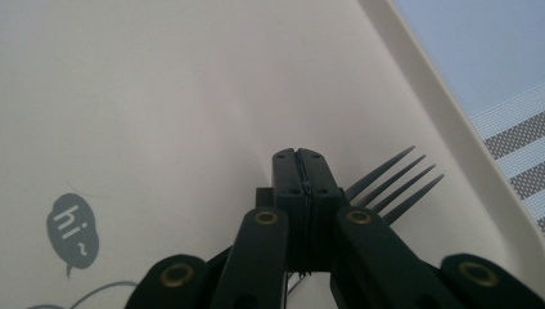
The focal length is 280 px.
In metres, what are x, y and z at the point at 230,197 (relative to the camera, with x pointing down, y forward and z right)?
(0.020, 0.128, -0.019)

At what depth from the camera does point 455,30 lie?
0.554 feet

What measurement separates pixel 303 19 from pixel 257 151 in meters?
0.08

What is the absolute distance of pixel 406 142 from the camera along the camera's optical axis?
0.14m

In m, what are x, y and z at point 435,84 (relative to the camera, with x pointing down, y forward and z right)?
(-0.035, 0.139, 0.082)

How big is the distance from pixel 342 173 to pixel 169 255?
0.285 ft

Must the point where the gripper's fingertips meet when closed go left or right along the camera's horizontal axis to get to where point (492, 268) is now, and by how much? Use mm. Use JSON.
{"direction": "right", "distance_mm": 34}

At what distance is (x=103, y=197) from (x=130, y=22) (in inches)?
3.66

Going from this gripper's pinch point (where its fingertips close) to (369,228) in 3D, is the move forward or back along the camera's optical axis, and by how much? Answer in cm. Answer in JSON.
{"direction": "back", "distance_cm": 4.7}

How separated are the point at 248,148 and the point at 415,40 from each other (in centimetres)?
11.8

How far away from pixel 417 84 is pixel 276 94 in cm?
7.4

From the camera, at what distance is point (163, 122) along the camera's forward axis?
0.443 feet

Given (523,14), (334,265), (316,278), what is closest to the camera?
(334,265)

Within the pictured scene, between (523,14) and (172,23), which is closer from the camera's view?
(172,23)

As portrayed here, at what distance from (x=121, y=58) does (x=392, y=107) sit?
0.14 meters

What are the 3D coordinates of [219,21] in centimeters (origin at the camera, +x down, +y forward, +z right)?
(-7.3, 15.3, -2.9)

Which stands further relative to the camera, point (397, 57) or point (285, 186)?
point (397, 57)

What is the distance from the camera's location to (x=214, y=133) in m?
0.14

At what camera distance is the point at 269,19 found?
156 millimetres

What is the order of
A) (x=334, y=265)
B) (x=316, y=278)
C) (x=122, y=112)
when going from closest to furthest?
(x=334, y=265)
(x=316, y=278)
(x=122, y=112)

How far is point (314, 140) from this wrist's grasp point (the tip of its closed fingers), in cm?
3.2

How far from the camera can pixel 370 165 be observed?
0.14 meters

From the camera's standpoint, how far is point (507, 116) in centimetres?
15.5

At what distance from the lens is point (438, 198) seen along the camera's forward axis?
13.5 cm

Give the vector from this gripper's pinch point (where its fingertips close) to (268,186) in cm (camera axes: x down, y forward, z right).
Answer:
(0.8, 1.8, -1.1)

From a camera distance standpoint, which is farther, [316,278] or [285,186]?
[316,278]

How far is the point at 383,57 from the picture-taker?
15.4 cm
